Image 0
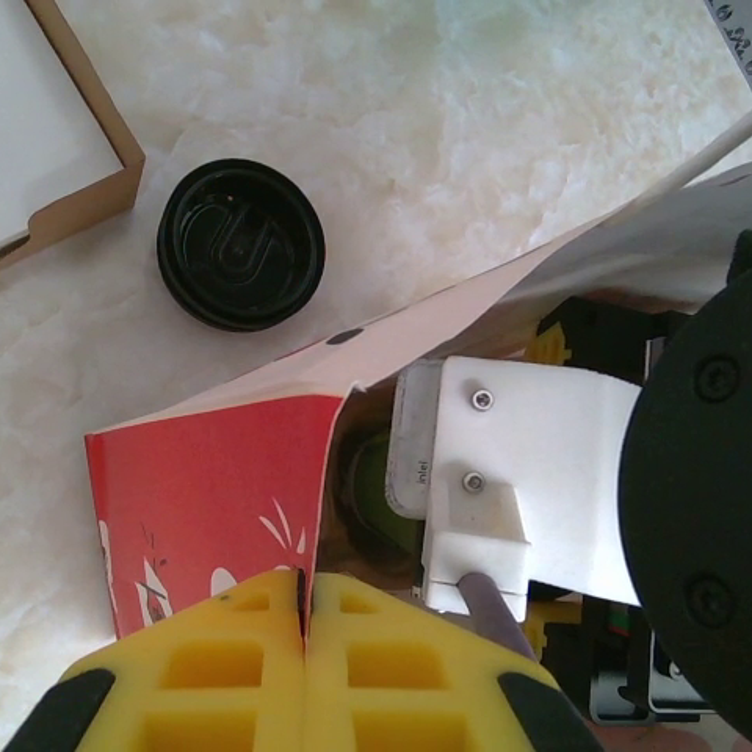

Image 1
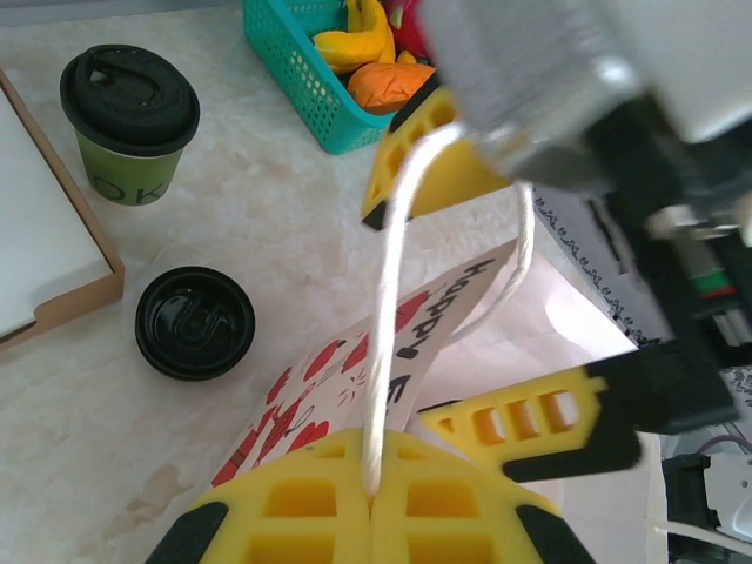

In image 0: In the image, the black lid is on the left.
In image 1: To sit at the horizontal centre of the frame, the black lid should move right.
